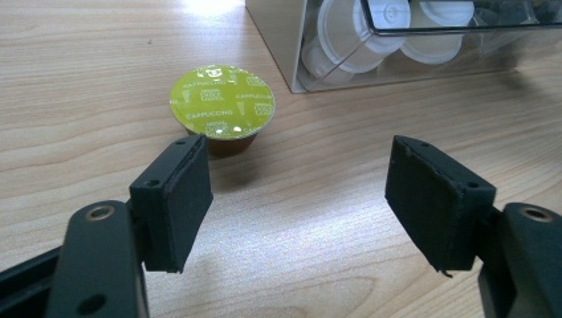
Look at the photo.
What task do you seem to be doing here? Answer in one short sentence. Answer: I seem to be reaching to pick up a cappuccino capsule.
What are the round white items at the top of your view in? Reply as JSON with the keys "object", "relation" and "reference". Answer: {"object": "round white items", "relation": "in", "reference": "box with a clear front"}
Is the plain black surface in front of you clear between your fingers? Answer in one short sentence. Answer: The surface is pale with a wood grain, not plain black, and it is clear directly between my fingers.
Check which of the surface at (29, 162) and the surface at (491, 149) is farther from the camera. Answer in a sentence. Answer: I think the surface at (491, 149).
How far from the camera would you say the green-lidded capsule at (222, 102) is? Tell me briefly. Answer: Close to 14.5 centimeters.
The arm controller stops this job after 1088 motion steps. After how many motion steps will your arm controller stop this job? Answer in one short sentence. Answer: It will stop after 1088 motion steps.
